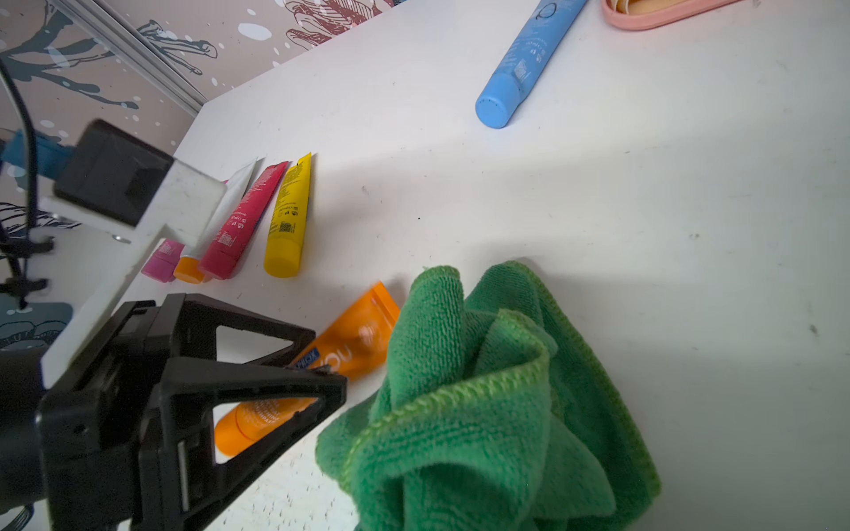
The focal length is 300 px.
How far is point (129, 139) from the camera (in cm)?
10.4
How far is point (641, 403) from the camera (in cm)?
12.4
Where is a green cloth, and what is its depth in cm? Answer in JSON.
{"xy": [494, 437], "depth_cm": 5.9}
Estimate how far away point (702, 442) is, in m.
0.113
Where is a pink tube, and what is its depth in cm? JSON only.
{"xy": [219, 260], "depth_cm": 28.8}
